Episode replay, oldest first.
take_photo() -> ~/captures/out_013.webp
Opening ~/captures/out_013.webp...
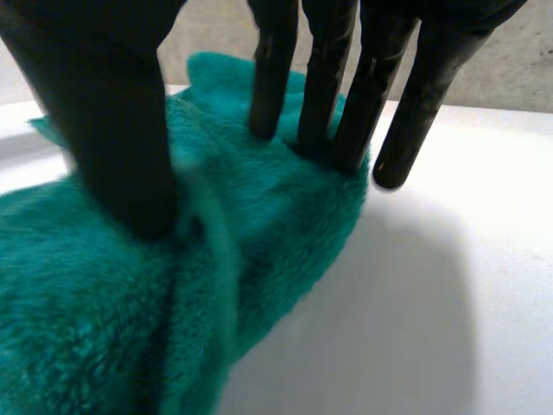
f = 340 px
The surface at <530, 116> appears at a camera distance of 46.0 cm.
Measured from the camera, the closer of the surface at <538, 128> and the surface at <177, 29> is the surface at <538, 128>.
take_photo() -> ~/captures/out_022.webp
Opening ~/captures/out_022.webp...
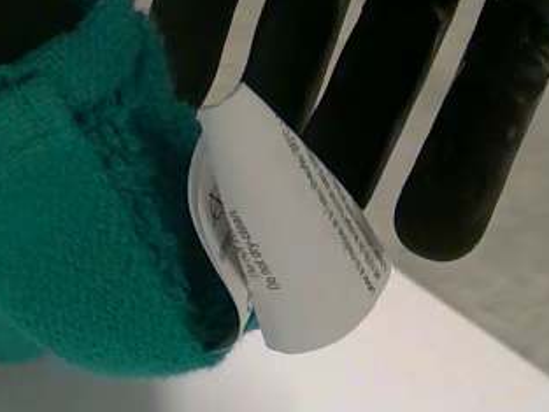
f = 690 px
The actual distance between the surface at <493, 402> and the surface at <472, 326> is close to 12.2 cm.
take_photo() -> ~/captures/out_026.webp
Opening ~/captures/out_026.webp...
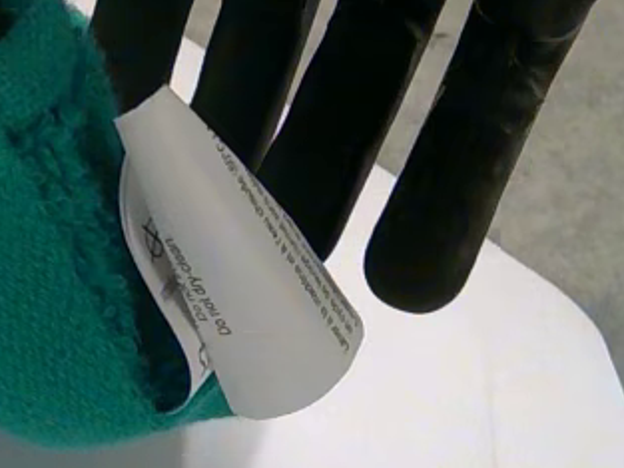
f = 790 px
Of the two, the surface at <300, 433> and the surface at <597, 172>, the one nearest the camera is the surface at <300, 433>.
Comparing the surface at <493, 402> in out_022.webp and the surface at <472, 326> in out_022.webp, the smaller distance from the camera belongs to the surface at <493, 402> in out_022.webp.
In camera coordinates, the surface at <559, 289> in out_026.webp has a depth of 69.7 cm.
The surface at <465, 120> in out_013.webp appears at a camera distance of 45.4 cm.
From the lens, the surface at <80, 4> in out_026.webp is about 58.8 cm away.
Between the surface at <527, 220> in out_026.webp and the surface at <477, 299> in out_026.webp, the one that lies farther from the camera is the surface at <527, 220> in out_026.webp.
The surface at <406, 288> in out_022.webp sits 64.7 cm from the camera.
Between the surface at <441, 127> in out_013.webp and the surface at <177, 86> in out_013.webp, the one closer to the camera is the surface at <441, 127> in out_013.webp.
